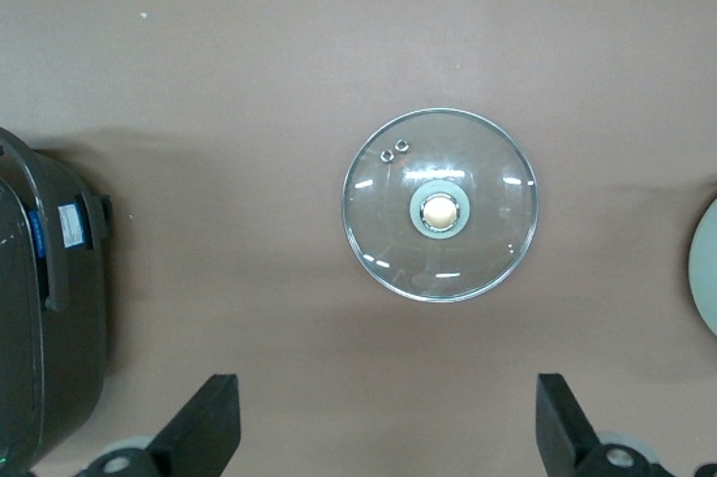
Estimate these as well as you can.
Measured across, the lid comes to 24.2 centimeters.
